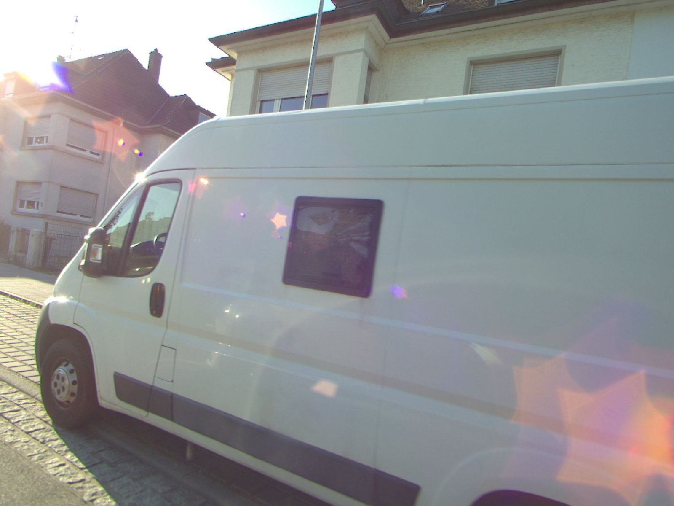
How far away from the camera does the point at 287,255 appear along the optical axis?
2.32 m

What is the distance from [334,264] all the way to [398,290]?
0.39m

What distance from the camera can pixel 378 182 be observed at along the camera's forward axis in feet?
7.09

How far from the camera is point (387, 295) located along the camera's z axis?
2062 mm

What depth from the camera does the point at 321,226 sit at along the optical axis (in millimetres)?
2305

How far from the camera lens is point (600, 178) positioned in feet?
5.72

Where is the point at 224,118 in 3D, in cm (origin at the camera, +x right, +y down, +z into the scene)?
(-74, -85, 274)

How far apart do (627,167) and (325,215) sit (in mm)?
1351

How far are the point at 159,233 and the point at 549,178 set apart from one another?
2.28 meters

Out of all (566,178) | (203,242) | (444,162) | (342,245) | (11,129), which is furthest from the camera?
(11,129)

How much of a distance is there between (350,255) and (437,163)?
0.61 meters

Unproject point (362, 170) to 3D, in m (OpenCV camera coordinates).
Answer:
(0.13, -0.42, 2.21)

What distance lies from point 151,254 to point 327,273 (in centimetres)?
136

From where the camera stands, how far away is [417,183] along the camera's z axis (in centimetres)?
208

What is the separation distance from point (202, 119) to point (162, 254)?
0.92 m

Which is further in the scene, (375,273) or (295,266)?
(295,266)

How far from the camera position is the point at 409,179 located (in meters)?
2.08

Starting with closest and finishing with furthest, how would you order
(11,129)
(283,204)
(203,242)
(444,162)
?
(444,162) < (283,204) < (203,242) < (11,129)

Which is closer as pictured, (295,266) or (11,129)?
(295,266)

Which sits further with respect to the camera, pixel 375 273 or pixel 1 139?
pixel 1 139

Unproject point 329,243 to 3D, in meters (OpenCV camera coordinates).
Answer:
(-0.04, -0.05, 2.27)

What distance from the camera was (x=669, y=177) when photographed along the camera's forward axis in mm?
1646

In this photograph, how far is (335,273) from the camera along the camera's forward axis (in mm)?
2173
